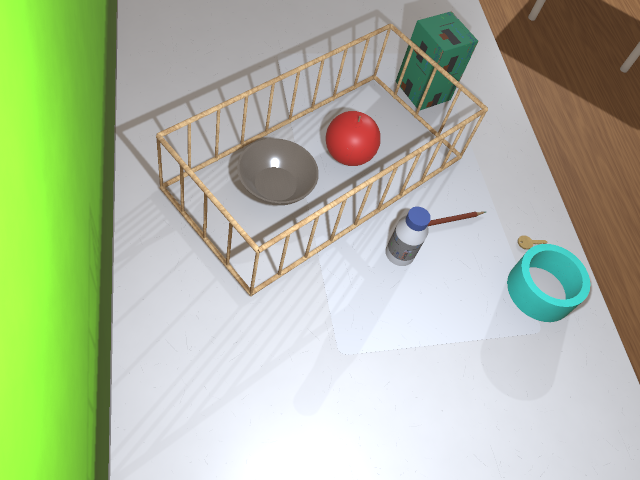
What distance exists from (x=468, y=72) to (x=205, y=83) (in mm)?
462

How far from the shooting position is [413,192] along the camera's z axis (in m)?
0.966

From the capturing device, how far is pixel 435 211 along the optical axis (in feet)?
3.128

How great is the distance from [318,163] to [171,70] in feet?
0.934

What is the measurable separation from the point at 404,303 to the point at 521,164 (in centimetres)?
34.4

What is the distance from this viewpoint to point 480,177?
3.296 ft

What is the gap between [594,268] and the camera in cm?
180.2

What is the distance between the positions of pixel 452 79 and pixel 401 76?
10.6cm

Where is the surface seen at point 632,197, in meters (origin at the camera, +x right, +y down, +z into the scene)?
(0.964, -0.131, 1.974)

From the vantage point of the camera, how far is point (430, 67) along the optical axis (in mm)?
994

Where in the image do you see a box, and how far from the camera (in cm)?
(444, 50), 95.4 cm

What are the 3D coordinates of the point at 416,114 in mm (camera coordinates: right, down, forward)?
(157, -204, 1043)

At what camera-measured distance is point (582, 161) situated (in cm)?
202.2

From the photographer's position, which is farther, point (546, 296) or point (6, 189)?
point (546, 296)

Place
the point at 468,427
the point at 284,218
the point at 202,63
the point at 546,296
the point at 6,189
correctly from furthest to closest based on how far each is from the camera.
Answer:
1. the point at 202,63
2. the point at 284,218
3. the point at 546,296
4. the point at 468,427
5. the point at 6,189

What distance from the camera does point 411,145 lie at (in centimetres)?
101.7

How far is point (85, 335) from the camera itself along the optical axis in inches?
27.40

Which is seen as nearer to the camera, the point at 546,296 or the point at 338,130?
the point at 546,296
